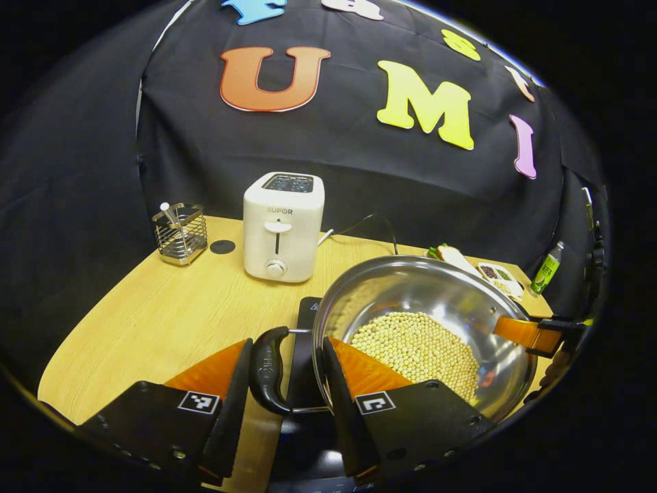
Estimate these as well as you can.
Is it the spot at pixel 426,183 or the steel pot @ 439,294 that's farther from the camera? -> The spot at pixel 426,183 lies farther out.
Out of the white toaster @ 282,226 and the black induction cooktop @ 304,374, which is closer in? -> The black induction cooktop is closer.
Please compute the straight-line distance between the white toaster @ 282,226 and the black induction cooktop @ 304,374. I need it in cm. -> Roughly 21.3 cm in a straight line.
